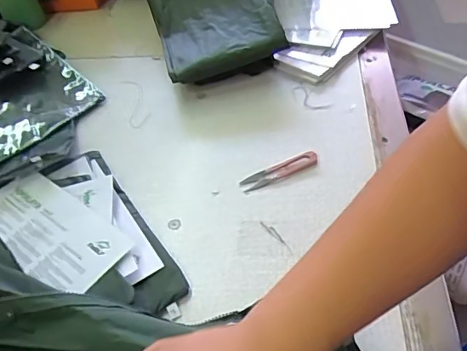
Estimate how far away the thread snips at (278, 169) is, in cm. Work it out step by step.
Edge pixels: (241, 187), (317, 155)
True size ≈ 10.3 cm
Apparent size = √((317 − 241)² + (187 − 155)²) = 82 px
Focal length ≈ 480 px
Depth = focal length × true size / apparent size = 480 × 10.3 / 82 = 60.3 cm
